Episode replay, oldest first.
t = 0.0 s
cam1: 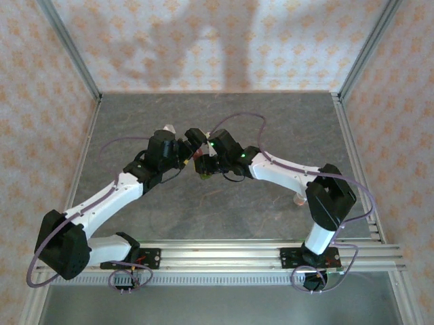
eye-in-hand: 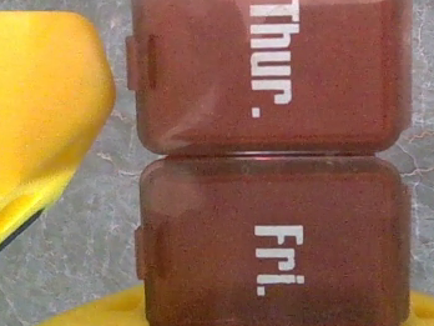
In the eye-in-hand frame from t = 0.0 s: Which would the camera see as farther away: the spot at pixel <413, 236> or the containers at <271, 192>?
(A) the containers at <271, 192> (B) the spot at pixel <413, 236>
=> B
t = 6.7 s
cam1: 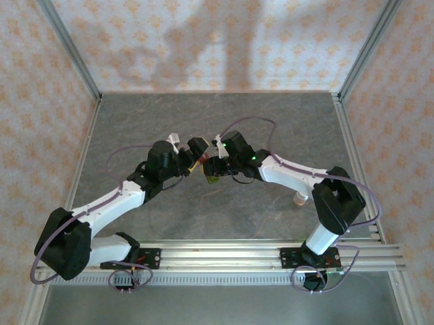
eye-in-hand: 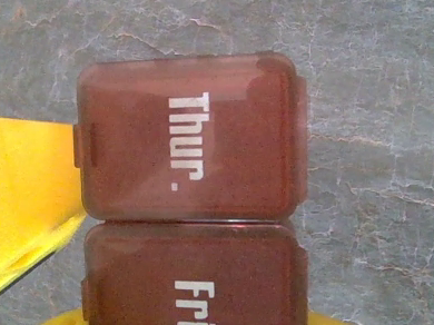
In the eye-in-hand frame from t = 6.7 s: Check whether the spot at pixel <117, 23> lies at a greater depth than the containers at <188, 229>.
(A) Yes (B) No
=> A
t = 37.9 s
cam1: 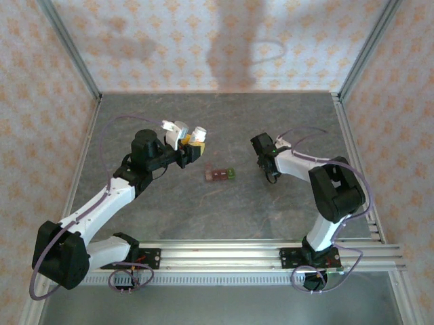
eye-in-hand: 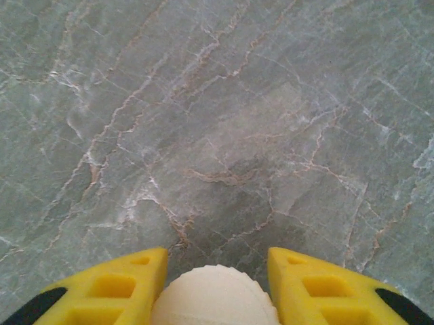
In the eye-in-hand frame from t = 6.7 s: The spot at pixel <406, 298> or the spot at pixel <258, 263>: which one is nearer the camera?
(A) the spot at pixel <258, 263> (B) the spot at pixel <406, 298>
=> A
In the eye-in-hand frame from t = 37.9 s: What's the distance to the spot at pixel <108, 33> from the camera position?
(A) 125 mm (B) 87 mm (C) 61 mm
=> A
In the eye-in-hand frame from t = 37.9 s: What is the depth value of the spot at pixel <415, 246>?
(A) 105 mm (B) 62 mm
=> A
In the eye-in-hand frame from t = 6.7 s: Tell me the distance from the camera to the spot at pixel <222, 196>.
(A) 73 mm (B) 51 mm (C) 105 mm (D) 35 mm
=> A
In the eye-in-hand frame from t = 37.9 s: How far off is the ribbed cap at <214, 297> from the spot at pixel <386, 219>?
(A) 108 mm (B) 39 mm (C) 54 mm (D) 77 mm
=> D
